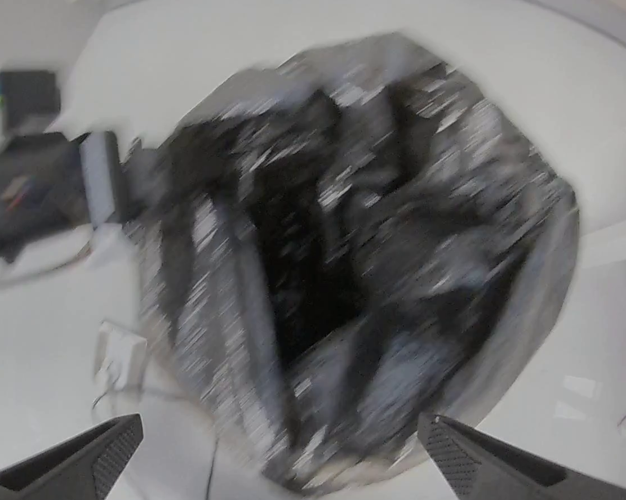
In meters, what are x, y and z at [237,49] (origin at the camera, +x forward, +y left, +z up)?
(0.479, 0.130, 0.379)

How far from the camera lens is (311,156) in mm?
179

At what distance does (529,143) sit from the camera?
0.148 meters

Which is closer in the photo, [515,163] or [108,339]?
[515,163]

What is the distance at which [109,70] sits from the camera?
0.528 metres

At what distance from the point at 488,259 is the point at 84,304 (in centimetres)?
59.3

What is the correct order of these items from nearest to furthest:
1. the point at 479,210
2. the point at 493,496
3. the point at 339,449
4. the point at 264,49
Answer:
the point at 493,496
the point at 339,449
the point at 479,210
the point at 264,49

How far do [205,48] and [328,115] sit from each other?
523 mm

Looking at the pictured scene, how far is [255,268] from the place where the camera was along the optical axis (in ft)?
0.533

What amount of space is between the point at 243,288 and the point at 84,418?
54.0cm

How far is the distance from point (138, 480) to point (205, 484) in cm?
13.9

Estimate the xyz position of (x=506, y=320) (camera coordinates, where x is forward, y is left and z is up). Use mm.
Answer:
(134, -100, -34)

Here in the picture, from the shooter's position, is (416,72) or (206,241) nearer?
(416,72)

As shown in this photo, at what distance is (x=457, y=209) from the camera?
163 mm

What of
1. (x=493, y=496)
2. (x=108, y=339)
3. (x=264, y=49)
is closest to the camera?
(x=493, y=496)

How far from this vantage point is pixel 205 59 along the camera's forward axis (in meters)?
0.486

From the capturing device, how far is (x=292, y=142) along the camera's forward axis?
16.7cm

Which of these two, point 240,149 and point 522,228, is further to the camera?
point 240,149

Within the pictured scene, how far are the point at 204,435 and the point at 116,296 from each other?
0.902 ft

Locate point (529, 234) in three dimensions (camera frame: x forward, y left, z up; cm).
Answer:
(13.4, -11.2, 1.0)

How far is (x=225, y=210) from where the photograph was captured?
0.177 meters

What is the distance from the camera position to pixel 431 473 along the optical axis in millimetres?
327

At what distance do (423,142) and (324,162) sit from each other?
0.200ft
